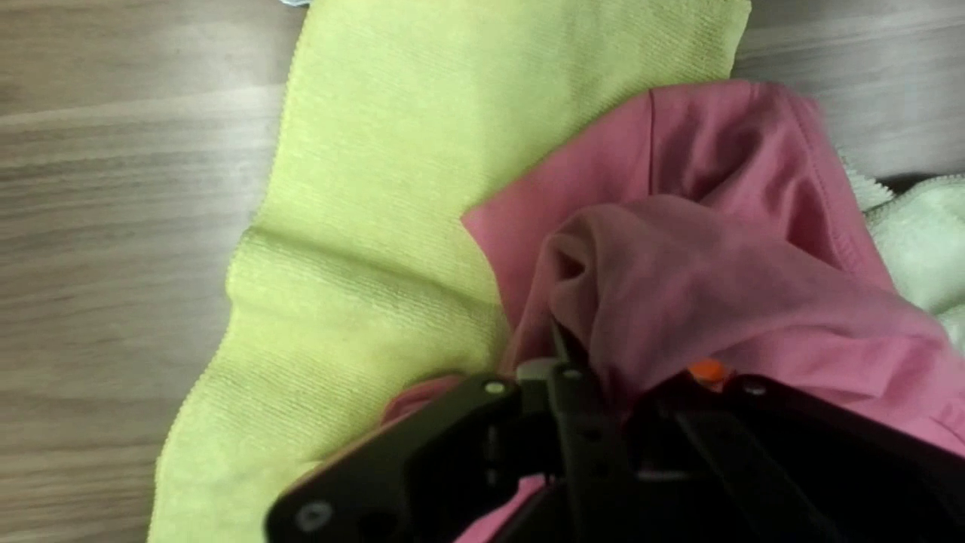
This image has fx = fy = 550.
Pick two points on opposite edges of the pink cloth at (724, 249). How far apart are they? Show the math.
Actual size ≈ 15.9 cm
Endpoints: (466, 214), (887, 272)
Size in pixels = sqrt((887 - 466)^2 + (272 - 214)^2) = 425 px
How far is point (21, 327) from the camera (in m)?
0.231
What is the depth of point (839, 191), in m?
0.200
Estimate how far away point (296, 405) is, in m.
0.230
